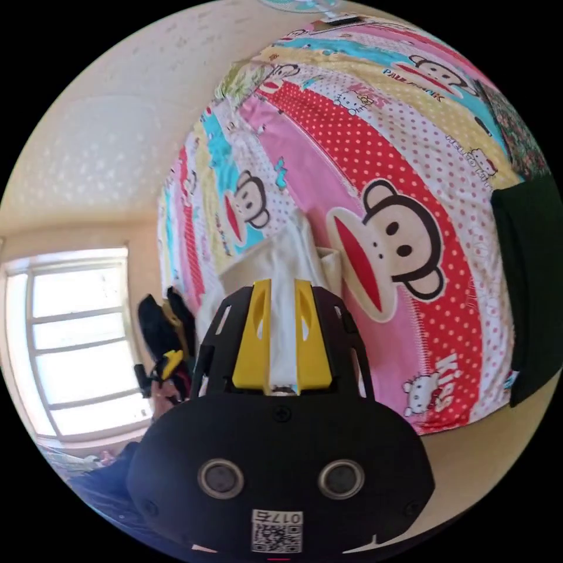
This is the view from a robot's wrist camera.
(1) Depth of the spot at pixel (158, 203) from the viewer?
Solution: 1147 mm.
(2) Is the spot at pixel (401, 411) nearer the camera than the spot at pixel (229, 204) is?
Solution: Yes.
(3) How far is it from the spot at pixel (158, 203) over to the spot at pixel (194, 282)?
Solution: 1193 mm.
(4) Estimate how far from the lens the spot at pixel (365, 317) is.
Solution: 241 mm.
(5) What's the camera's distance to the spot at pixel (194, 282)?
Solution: 625 mm.
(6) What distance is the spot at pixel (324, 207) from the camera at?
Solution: 271 mm.
